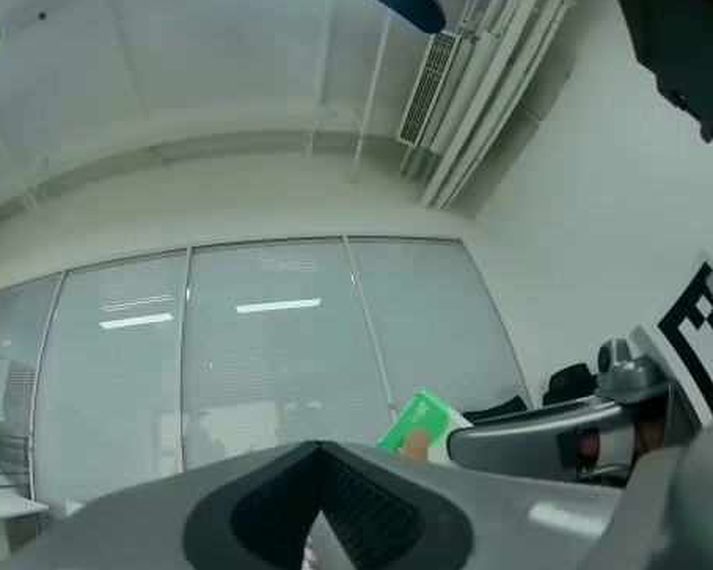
straight-line distance the surface at <123, 171> to the surface at <123, 164> ... 9 centimeters
the surface at <289, 277> depth (from camera) ... 137 centimeters
sensor-to-surface at <443, 149> distance ... 175 centimeters
depth of the surface at <160, 132> ... 134 centimeters
the surface at <123, 171> distance to camera ... 152 centimeters
depth reading for the surface at <429, 137> ... 171 centimeters
the surface at <346, 121> observed depth ... 182 centimeters
